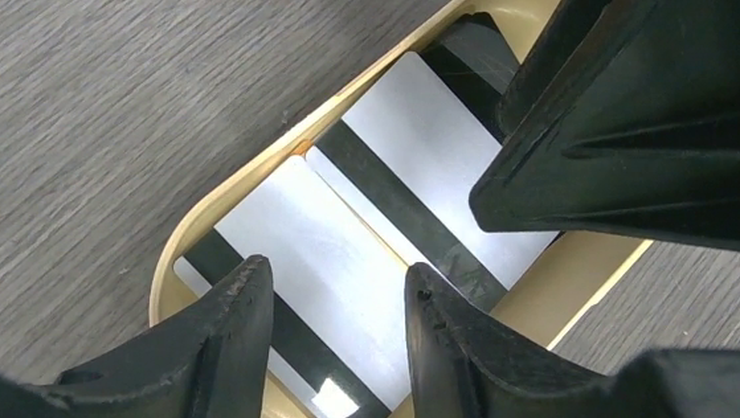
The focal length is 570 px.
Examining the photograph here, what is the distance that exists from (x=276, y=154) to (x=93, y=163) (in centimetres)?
5.8

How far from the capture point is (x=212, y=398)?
0.08m

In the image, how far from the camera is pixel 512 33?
210mm

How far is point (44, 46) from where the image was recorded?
0.557 ft

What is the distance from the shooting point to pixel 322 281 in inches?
7.23

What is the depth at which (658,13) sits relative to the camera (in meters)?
0.10

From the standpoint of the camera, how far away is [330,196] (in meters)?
0.18

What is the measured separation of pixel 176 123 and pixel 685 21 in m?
0.14

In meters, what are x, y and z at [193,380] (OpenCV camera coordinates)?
(-0.024, 0.023, 0.076)

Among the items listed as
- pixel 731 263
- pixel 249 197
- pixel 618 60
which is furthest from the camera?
pixel 731 263

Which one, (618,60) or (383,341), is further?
(383,341)

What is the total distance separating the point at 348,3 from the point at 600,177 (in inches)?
4.51

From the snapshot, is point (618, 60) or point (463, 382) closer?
point (463, 382)

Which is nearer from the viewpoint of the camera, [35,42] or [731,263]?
[35,42]

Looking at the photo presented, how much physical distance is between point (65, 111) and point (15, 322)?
0.07m

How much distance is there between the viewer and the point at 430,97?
19.8 centimetres

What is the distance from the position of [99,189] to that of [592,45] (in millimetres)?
143

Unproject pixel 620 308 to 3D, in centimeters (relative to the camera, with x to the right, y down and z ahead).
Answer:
(10.1, 4.1, 23.7)

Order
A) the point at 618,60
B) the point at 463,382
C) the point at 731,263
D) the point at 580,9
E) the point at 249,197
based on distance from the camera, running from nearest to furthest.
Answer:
1. the point at 463,382
2. the point at 618,60
3. the point at 580,9
4. the point at 249,197
5. the point at 731,263

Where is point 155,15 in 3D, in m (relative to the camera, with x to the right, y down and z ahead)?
(-0.070, -0.063, 0.181)

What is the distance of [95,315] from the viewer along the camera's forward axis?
172 millimetres

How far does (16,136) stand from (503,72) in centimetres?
16.3

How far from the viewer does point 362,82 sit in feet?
0.58
